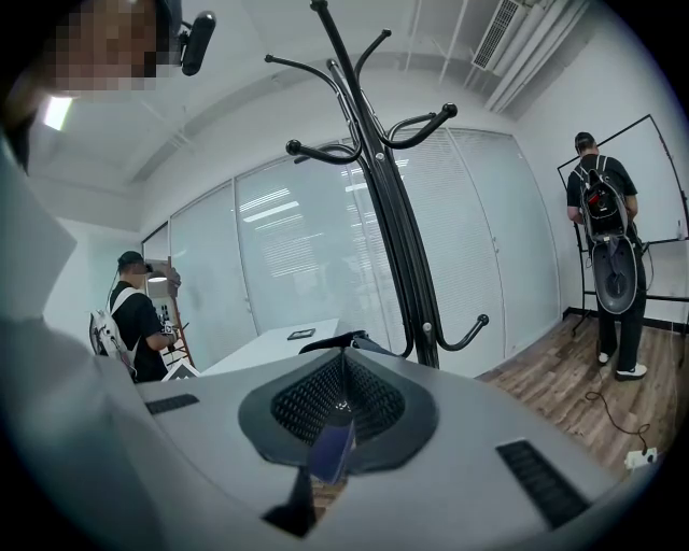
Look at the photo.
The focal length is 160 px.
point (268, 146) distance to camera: 123.1 cm
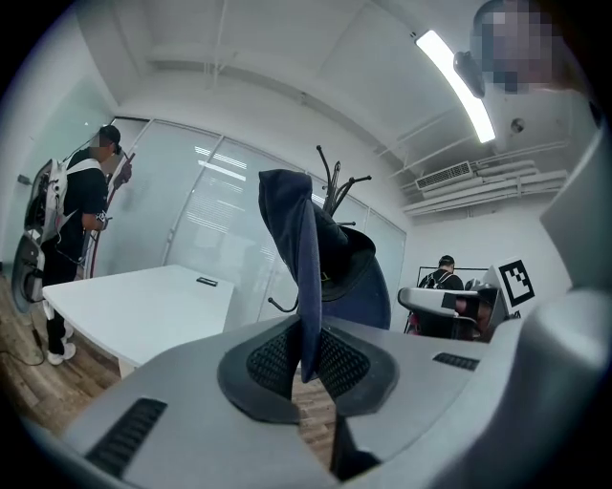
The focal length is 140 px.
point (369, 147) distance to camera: 211.8 cm
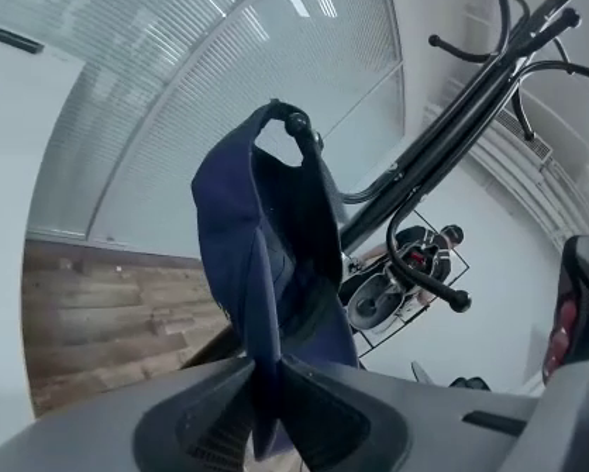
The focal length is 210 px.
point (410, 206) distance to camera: 22.9 cm
